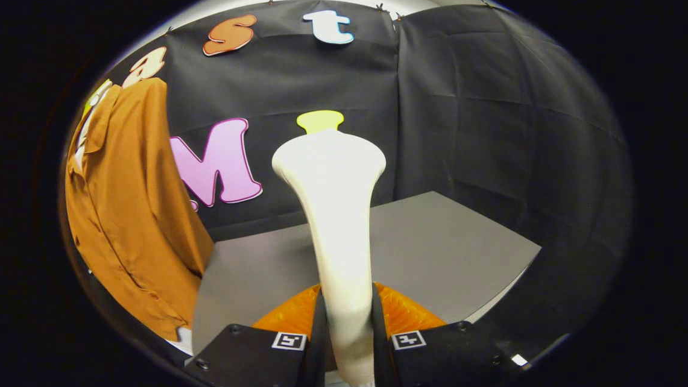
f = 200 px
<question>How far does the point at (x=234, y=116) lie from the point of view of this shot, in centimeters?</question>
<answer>55.6 cm.</answer>
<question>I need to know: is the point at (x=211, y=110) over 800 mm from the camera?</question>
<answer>No.</answer>
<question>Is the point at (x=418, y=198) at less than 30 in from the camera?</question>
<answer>Yes.</answer>
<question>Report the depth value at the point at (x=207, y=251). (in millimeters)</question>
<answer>292 mm.</answer>
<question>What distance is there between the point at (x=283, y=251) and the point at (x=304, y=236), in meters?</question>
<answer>0.052 m.</answer>
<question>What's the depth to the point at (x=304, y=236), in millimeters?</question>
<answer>337 mm.</answer>
